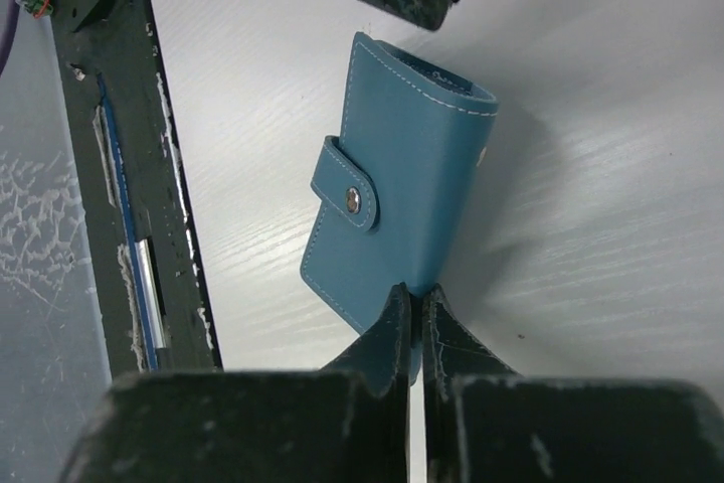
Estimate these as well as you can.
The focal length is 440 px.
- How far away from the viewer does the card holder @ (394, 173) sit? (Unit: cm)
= 13.2
